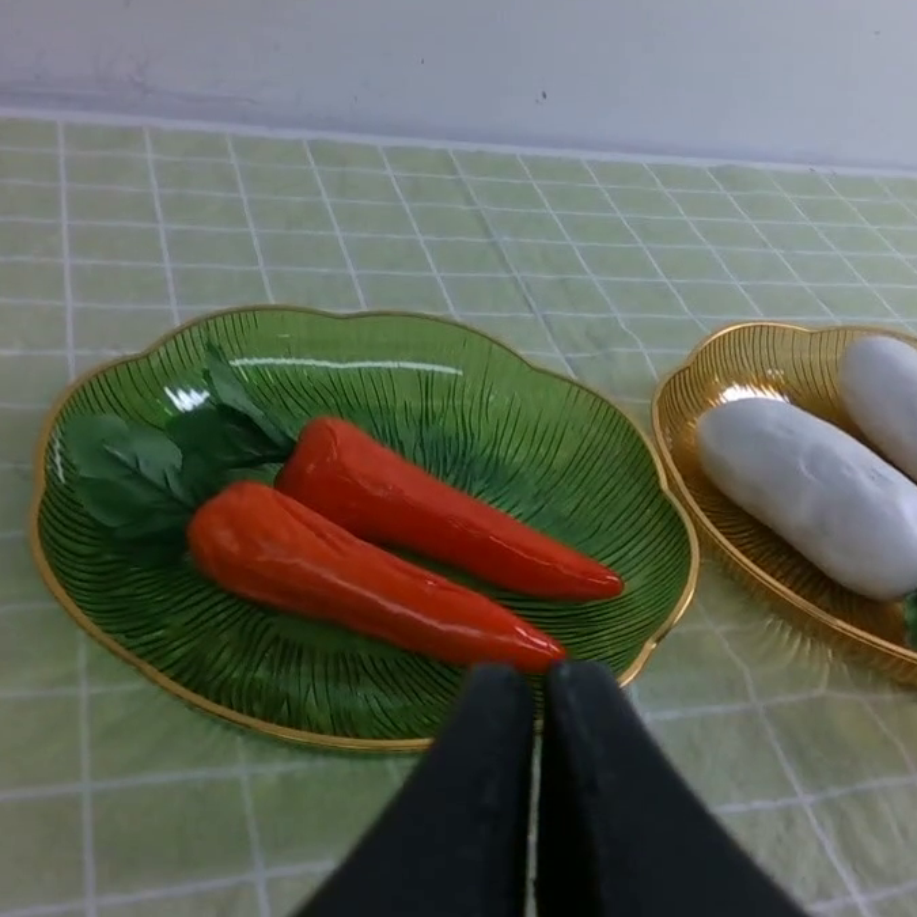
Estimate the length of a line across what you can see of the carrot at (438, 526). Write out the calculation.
Actual size ≈ 16.4 cm
Endpoints: (210, 399), (569, 600)
Apparent size = √((569 − 210)² + (600 − 399)²) = 411 px
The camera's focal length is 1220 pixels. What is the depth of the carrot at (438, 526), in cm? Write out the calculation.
Distance = focal length × actual size / apparent size = 1220 × 16.4 / 411 = 48.7 cm
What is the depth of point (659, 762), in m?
0.09
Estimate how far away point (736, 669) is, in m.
0.48
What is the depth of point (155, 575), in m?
0.45
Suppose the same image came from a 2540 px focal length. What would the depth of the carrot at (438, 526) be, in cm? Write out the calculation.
Distance = focal length × actual size / apparent size = 2540 × 16.4 / 411 = 101.4 cm
